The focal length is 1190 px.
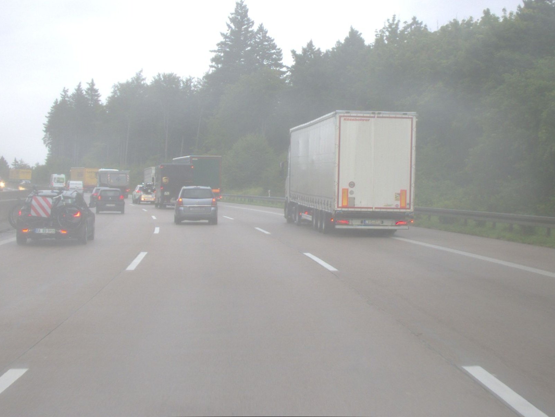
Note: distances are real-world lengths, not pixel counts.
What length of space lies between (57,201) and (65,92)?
258 cm

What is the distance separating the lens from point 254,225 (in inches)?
1442

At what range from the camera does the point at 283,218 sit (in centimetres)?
3662

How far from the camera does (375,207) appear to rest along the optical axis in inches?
1442

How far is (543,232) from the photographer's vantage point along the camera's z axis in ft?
120

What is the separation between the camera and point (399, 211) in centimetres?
3667

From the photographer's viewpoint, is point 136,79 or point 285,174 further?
point 285,174

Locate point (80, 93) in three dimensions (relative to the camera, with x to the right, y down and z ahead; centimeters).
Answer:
(-472, -273, 2845)

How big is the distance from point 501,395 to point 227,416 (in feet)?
7.18

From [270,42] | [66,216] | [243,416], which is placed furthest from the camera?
[270,42]

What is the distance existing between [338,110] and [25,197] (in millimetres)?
11827

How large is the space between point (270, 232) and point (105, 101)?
960cm

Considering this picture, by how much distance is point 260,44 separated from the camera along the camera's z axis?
36194mm

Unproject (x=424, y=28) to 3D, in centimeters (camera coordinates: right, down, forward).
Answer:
(447, -545, 3627)

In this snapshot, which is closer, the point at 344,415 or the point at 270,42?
the point at 344,415

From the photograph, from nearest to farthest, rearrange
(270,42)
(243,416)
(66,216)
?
(243,416) < (66,216) < (270,42)

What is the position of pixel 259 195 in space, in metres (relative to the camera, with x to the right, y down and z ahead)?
(-0.55, -0.40, 36.60)

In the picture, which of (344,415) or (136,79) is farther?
(136,79)

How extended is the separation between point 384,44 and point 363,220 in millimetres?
5391

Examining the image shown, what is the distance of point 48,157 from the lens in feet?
93.3

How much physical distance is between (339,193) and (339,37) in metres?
4.73

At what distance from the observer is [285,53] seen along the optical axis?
36.4 m

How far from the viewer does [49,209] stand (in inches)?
1120
